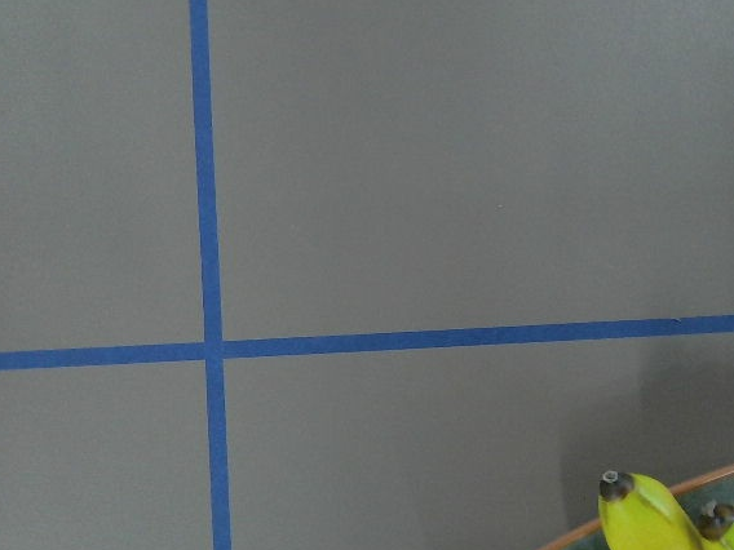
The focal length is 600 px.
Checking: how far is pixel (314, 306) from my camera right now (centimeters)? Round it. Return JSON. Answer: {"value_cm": 35}
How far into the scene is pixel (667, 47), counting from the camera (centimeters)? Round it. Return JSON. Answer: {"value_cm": 35}
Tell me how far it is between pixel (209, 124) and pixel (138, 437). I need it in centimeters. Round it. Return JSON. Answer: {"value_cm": 18}
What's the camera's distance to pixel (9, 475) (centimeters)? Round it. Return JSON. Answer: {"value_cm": 34}
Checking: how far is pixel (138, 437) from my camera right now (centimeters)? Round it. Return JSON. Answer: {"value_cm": 34}
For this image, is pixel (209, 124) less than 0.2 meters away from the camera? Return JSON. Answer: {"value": false}
